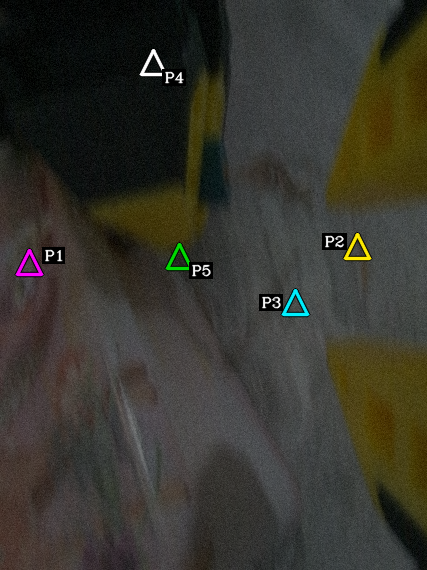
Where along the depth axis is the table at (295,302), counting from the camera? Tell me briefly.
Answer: Approximately 16.2 cm.
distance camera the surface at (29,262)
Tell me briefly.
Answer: Somewhere near 12.3 cm.
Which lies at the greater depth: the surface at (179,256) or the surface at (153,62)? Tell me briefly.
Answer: That would be the surface at (179,256).
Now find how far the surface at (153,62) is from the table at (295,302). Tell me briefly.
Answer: About 11.1 cm.
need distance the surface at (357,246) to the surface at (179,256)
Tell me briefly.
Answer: About 9.9 cm, straight-line.
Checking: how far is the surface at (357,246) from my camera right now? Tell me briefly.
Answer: Roughly 15.6 cm from the viewpoint.
